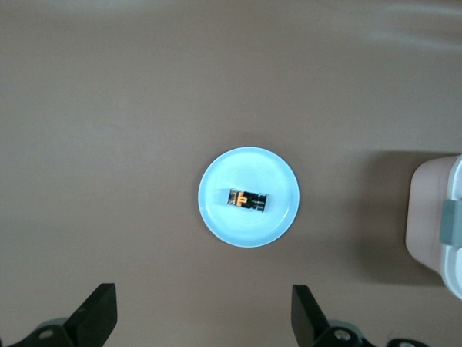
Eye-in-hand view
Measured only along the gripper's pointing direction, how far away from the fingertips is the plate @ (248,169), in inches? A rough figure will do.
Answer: roughly 16 in
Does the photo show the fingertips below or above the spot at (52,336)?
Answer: above
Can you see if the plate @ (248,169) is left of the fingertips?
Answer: nope
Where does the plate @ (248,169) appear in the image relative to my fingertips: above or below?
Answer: above
